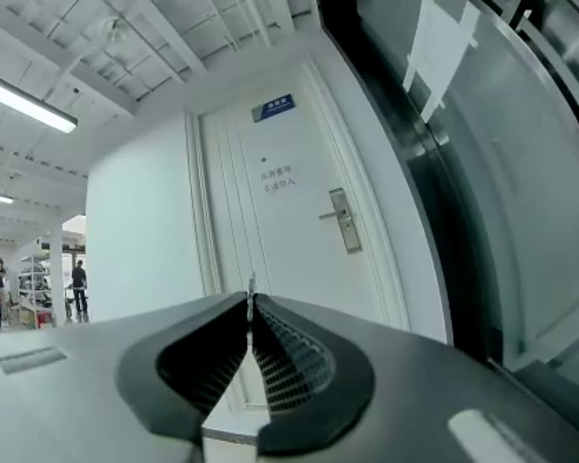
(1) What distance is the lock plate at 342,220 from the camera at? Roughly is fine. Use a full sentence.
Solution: The z-distance from the camera to the lock plate at 342,220 is 106 centimeters.
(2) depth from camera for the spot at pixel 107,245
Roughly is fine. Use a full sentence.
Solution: The range from the camera to the spot at pixel 107,245 is 142 centimeters.
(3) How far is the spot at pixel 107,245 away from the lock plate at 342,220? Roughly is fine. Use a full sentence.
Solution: The direct distance between the spot at pixel 107,245 and the lock plate at 342,220 works out to 187 centimeters.
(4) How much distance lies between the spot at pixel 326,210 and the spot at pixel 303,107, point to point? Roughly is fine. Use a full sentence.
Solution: Taking depth into account, the spot at pixel 326,210 and the spot at pixel 303,107 are 65 centimeters apart.
